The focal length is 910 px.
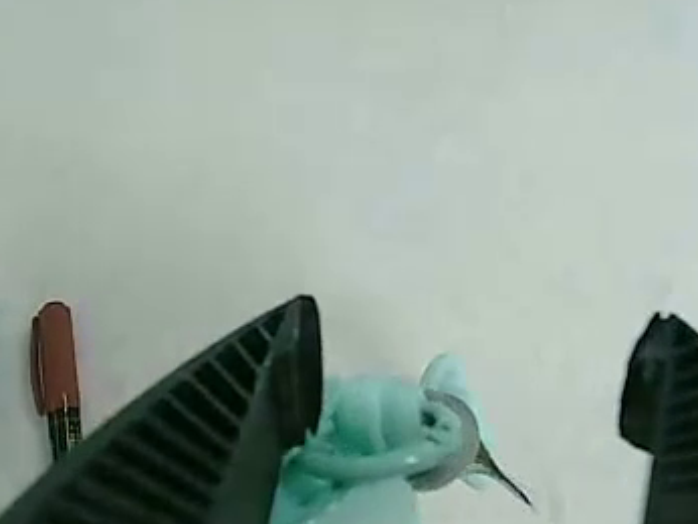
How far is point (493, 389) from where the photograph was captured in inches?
12.51

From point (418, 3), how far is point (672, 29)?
0.102 m

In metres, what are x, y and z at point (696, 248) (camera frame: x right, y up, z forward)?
(0.125, 0.005, 0.323)

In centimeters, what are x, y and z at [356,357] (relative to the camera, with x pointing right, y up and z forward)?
(0.3, -3.4, 32.7)

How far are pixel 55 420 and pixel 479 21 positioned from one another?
0.219m

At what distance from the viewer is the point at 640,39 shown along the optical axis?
0.349 meters

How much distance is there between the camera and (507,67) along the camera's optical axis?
0.353 metres

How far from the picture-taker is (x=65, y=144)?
367 mm

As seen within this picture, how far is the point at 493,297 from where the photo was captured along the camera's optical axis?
0.327 m

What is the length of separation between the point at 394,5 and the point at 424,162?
7.2 cm

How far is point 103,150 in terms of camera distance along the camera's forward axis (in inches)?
14.33

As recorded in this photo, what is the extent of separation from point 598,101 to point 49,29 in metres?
0.228

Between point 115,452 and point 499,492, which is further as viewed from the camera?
point 499,492

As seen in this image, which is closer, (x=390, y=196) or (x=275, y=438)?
(x=275, y=438)

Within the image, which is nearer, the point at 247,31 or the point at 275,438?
the point at 275,438

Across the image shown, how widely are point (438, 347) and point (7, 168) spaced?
18.5 centimetres

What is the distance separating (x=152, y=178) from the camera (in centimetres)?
35.8

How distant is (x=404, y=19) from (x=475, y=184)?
0.257 feet

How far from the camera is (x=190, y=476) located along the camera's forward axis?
0.101 meters

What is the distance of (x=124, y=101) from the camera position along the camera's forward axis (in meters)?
0.369

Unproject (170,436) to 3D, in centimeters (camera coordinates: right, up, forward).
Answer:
(-2.0, -2.0, 10.7)
